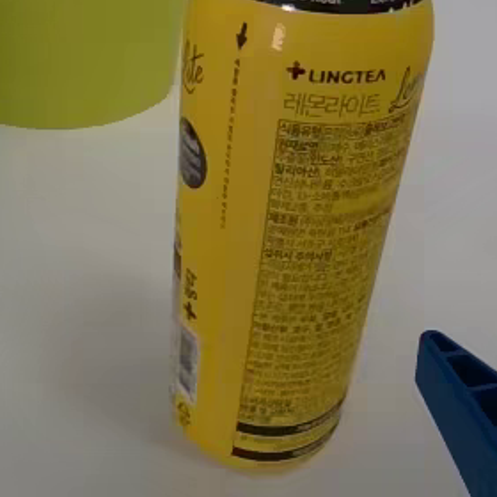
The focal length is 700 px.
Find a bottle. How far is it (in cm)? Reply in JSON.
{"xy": [306, 59], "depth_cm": 15.2}
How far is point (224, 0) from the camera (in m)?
0.159
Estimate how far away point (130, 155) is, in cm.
39.7
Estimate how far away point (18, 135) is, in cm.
41.5
